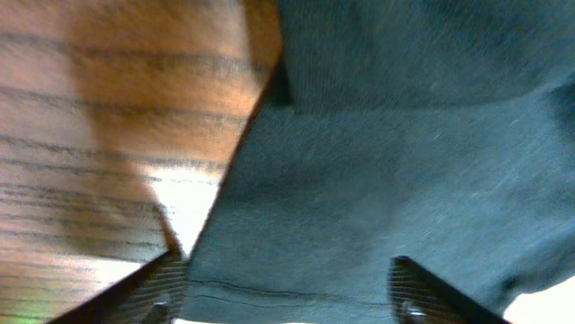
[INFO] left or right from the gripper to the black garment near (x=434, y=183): right
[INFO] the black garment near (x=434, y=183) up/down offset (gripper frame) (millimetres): 22 up
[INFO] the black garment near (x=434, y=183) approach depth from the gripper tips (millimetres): 16
